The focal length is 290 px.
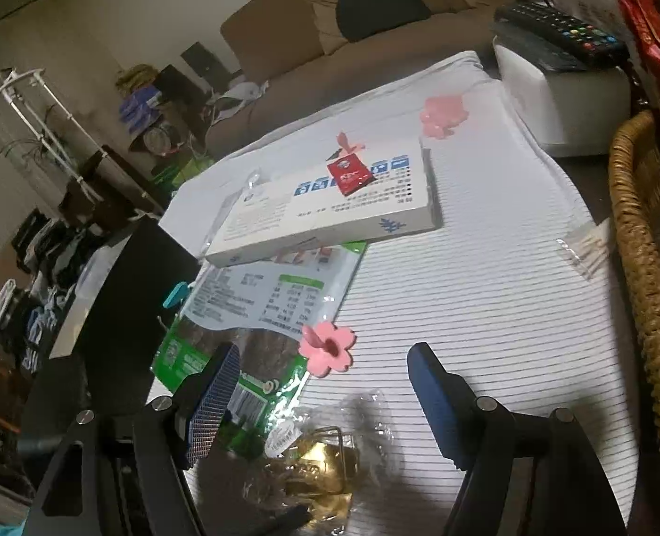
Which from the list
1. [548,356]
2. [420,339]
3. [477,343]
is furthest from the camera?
[420,339]

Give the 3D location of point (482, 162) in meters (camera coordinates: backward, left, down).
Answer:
(-0.254, -0.157, -0.107)

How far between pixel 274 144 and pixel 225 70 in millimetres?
1539

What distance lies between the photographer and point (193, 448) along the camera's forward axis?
0.066 meters

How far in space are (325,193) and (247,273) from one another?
4.89 inches

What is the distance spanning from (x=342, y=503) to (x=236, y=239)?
0.284 m

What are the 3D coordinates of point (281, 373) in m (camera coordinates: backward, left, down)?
(-0.226, 0.039, 0.087)

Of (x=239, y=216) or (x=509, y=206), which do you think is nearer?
(x=509, y=206)

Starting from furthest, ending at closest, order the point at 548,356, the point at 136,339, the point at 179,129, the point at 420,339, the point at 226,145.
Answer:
the point at 179,129
the point at 226,145
the point at 136,339
the point at 420,339
the point at 548,356

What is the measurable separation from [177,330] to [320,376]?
0.211 meters

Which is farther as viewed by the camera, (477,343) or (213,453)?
(213,453)

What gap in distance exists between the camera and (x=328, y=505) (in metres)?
0.142

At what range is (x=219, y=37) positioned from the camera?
129.7 centimetres

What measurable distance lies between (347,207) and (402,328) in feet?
0.404

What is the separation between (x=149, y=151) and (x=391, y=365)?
2179mm

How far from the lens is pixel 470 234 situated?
217 millimetres

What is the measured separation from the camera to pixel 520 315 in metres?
0.160

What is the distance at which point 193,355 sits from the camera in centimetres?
28.1

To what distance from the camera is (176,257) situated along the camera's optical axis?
1.228 ft

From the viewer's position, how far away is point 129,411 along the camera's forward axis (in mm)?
271

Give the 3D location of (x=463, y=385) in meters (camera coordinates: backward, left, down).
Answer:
(-0.082, -0.044, 0.038)

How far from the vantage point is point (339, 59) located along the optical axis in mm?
910

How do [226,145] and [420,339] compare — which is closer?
[420,339]
